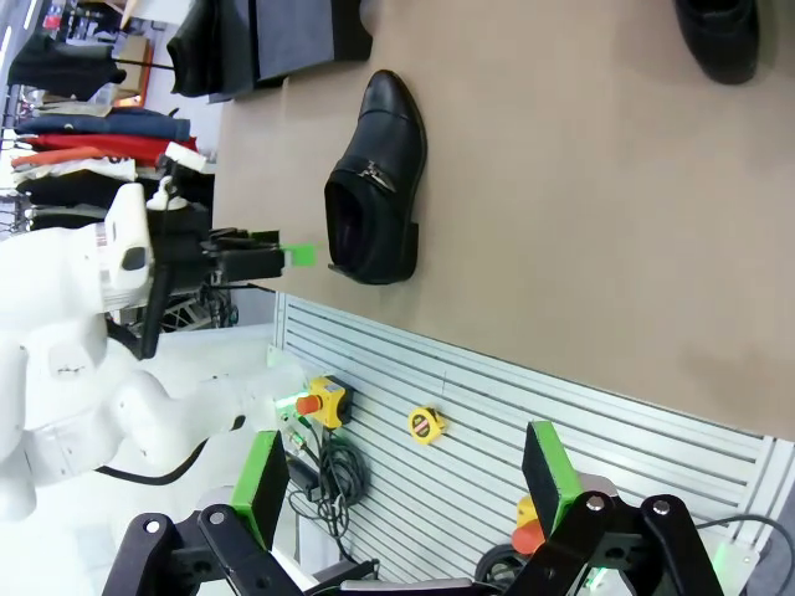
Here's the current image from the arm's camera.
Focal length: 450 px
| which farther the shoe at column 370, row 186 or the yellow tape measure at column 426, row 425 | yellow tape measure |
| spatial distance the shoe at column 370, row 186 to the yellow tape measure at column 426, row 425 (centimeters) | 40.5 |
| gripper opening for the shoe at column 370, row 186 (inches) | 4.0 |
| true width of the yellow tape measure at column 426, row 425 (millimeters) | 61 |
